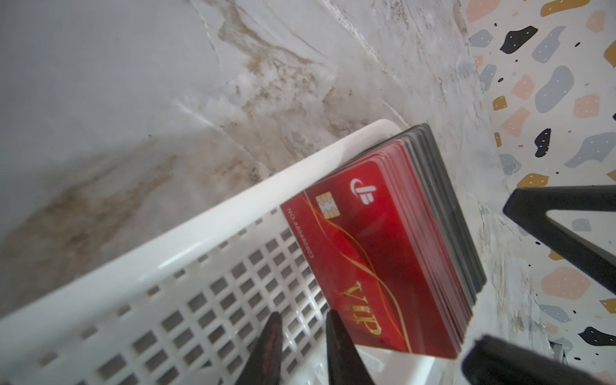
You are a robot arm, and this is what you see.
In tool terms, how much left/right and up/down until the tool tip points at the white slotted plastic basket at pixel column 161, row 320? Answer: That's 5.0cm to the left and 1.9cm up.
